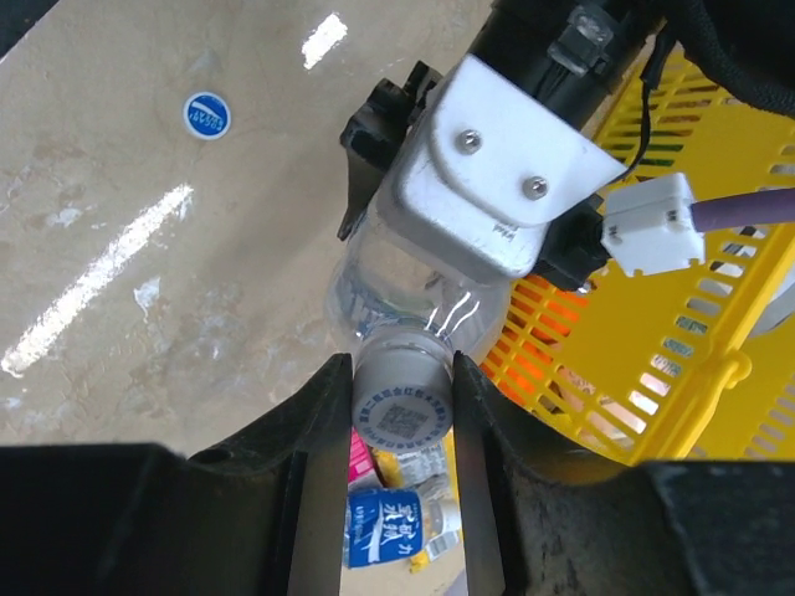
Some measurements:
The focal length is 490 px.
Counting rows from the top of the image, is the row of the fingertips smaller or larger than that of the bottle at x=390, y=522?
smaller
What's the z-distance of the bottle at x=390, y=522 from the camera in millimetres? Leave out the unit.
447
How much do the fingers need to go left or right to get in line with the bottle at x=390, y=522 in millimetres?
left 14
